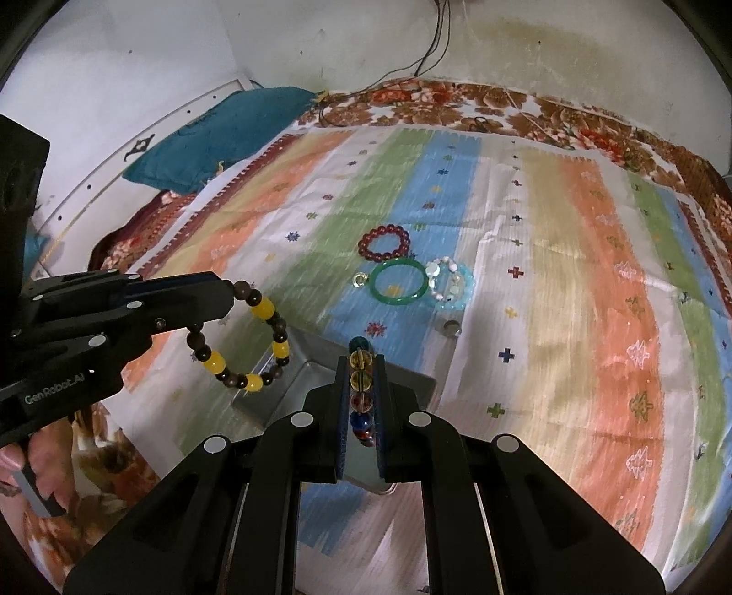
Let me know the depth of the spot at 414,447.
About 7.1 cm

Farther one, the spot at 593,196 or the spot at 502,122?
The spot at 502,122

dist the spot at 593,196 to the spot at 284,429?
About 61.0 cm

Is the spot at 348,135 nearer than 30 cm to the camera or not?
No

dist the spot at 348,135 to the spot at 502,122?
About 42.5 cm

